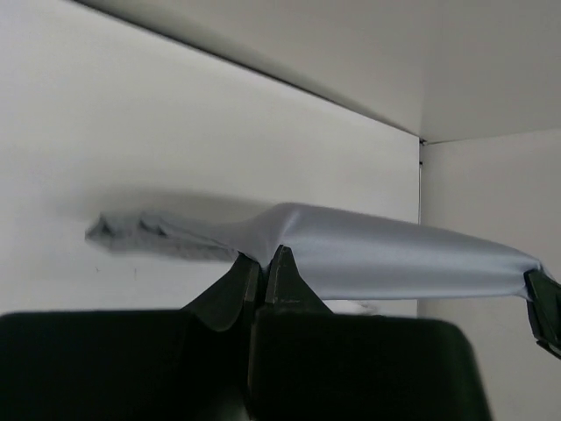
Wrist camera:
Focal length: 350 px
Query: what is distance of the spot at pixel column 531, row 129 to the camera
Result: 77.9 centimetres
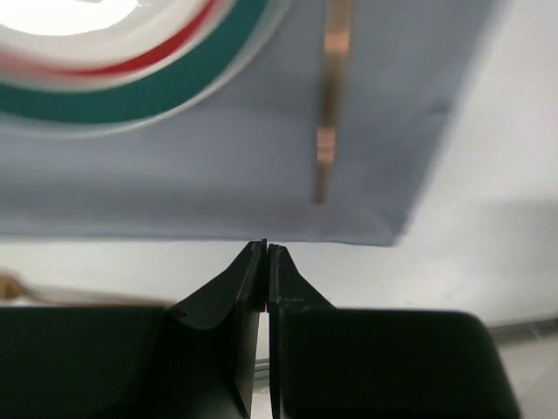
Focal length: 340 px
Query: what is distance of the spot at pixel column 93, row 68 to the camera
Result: 15.6 centimetres
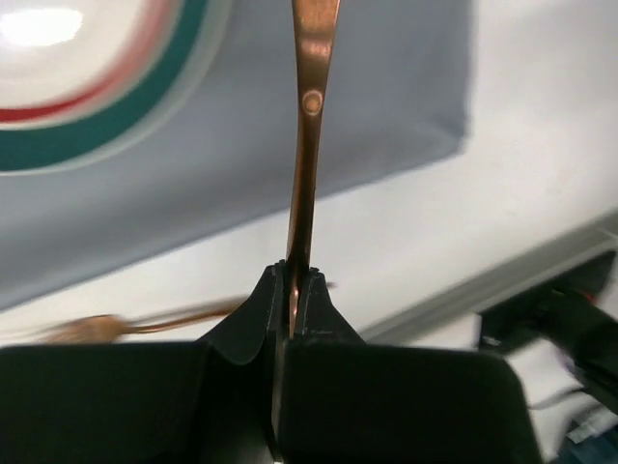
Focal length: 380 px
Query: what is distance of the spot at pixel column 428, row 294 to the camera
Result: 37.0 centimetres
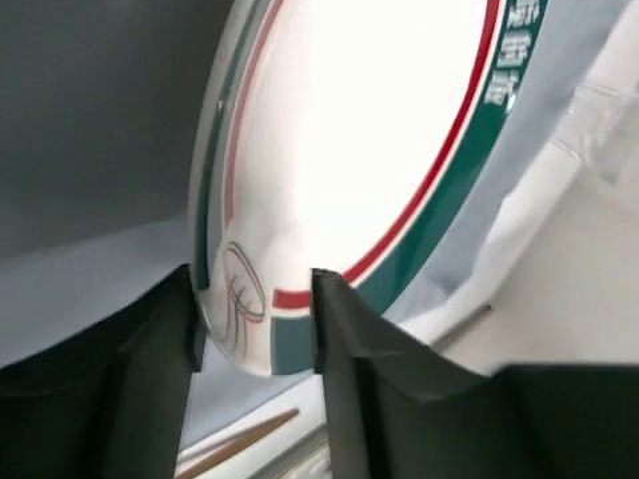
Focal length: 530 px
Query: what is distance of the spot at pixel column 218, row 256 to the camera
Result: 12.6 centimetres
